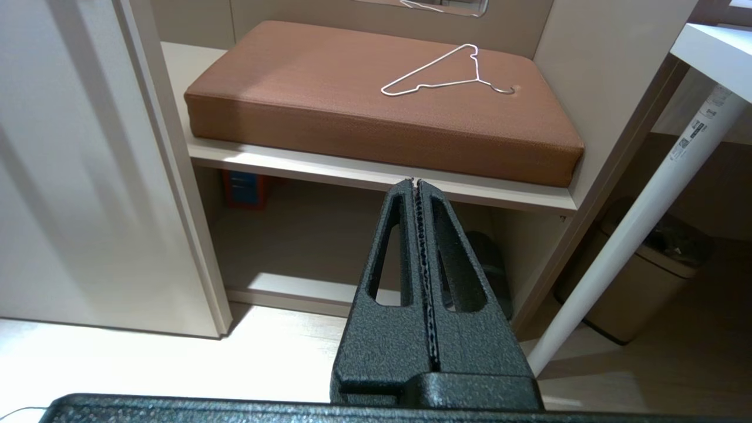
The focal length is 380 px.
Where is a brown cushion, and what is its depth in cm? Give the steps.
Position in the image: (329, 88)
Edges: (202, 73), (572, 125)
Size in pixels = √((572 - 202)² + (125 - 73)²) = 374 px
Actual size ≈ 66.1 cm
Distance from the camera = focal length × actual size / size in pixels = 380 × 66.1 / 374 = 67.2 cm
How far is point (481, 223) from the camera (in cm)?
107.7
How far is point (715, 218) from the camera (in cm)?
123.3
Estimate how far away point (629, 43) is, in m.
0.548
